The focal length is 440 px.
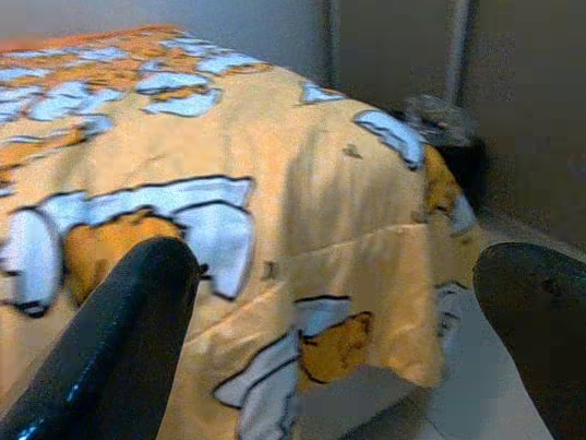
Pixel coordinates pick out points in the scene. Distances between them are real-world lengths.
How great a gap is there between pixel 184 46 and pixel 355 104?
663 mm

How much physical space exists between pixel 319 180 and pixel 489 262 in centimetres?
45.0

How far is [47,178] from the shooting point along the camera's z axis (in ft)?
1.606

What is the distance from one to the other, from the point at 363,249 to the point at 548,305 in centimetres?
50.7

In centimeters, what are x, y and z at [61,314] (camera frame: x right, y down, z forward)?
(-22.0, 9.0, 42.6)

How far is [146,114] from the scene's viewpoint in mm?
688

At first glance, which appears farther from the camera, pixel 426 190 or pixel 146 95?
pixel 146 95

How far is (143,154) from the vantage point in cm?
56.3

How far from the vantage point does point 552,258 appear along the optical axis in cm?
8.2

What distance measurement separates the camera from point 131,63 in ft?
3.406

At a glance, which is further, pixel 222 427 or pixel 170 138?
pixel 170 138

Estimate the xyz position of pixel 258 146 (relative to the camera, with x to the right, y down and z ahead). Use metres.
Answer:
(-0.045, -0.092, 0.569)

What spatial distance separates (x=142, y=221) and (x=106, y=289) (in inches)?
16.62

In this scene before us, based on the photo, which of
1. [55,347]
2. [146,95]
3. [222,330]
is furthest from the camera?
[146,95]

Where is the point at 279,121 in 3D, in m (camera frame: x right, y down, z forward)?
(-0.019, -0.136, 0.622)

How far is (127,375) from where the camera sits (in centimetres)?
6.7

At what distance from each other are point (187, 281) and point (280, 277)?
39.3 centimetres

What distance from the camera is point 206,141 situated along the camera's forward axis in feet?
1.916

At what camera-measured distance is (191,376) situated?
479 mm

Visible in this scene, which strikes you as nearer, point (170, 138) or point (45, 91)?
point (170, 138)

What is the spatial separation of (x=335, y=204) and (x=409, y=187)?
11.8 cm

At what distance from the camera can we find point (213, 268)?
48.2 centimetres

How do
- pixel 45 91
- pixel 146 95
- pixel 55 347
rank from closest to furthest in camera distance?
1. pixel 55 347
2. pixel 146 95
3. pixel 45 91
